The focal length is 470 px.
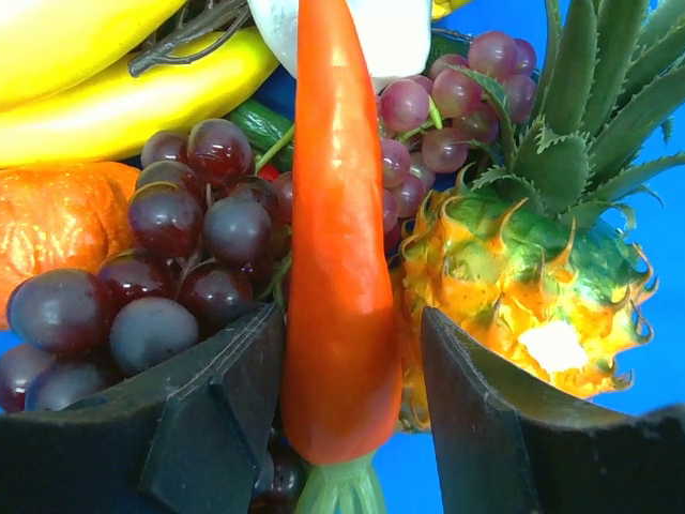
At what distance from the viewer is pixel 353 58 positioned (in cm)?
12.7

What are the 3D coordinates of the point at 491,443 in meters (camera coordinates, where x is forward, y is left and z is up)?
(0.062, -0.021, -0.026)

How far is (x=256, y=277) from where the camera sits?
140 millimetres

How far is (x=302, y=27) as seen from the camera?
12.8 cm

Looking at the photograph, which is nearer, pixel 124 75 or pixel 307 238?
pixel 307 238

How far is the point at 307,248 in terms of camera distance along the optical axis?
0.431ft

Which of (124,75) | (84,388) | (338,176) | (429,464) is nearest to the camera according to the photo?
(84,388)

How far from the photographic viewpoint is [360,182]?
0.422 feet

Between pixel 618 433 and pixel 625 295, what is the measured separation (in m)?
0.124

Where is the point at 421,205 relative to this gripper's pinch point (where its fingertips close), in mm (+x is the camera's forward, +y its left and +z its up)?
(28, -28, 38)

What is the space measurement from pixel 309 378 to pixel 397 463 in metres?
0.129

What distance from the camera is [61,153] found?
6.07 inches

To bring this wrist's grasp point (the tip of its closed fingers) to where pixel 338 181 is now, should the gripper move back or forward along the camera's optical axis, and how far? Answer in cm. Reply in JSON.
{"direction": "back", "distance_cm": 2.2}

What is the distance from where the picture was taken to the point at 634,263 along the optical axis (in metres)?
0.144

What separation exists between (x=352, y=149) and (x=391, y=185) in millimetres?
46

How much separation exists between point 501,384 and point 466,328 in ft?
0.216

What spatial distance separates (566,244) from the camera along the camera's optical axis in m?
0.135

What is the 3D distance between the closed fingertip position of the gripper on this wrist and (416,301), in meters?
0.025

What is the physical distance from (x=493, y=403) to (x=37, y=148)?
15.6 centimetres

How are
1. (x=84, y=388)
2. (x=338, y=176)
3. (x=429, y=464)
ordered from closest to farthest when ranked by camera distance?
(x=84, y=388) < (x=338, y=176) < (x=429, y=464)

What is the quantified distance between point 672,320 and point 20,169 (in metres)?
0.256

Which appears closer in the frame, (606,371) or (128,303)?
(128,303)

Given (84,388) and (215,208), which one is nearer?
(84,388)

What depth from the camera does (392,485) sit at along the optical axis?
23.7 centimetres

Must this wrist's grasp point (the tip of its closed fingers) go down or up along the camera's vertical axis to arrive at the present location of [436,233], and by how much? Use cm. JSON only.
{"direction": "up", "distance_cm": 2.6}

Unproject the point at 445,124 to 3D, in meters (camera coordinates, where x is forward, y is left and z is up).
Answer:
(0.176, -0.040, 0.050)

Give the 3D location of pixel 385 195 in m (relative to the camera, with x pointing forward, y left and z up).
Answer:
(0.167, -0.016, 0.022)
